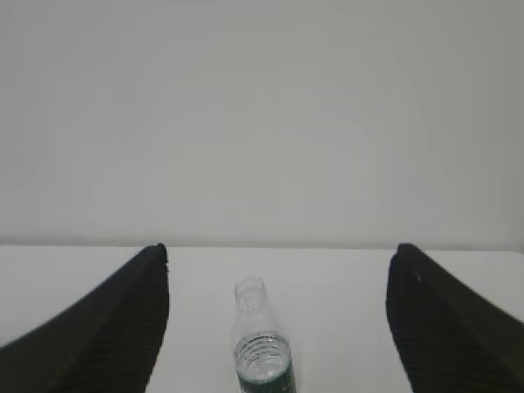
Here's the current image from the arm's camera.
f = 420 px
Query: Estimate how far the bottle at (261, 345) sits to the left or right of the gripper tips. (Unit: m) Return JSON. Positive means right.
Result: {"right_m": -0.011}
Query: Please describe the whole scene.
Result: A clear bottle with a dark green lower part is seen between two black gripper fingers, with its base cut off by the bottom of the photo. Behind it is a plain, pale background, split by a thin horizontal line into a greyer upper part and a whiter lower part.
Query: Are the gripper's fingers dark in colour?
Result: Yes, they're black.
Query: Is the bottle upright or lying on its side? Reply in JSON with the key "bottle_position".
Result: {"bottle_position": "upright"}
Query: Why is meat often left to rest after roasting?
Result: Resting helps the meat keep more of its juices when it's sliced.
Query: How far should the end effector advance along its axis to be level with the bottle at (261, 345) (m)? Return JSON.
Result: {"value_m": 0.208}
